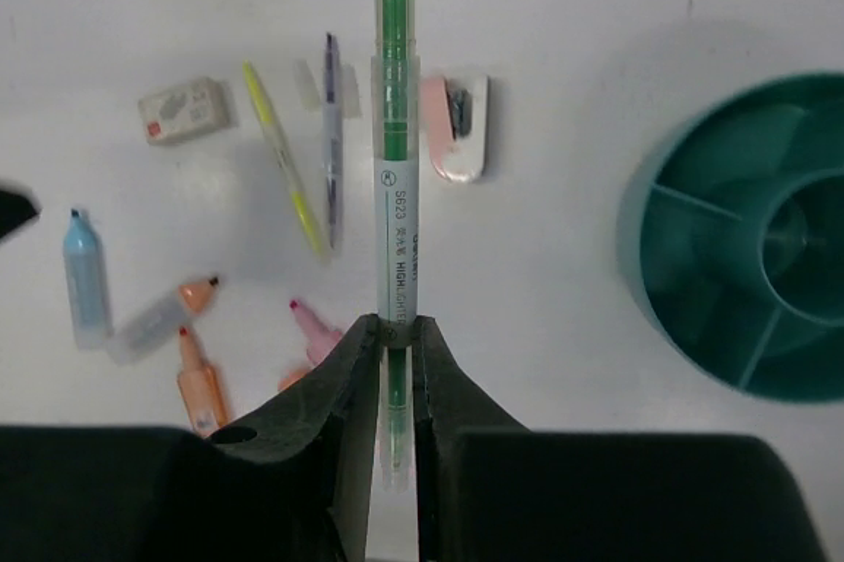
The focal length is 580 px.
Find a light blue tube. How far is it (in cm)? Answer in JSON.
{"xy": [82, 245], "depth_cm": 40.7}
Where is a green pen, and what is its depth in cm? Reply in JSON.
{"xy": [394, 63], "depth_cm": 11.1}
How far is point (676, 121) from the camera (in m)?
0.342
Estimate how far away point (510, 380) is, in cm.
37.5
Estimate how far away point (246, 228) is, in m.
0.395
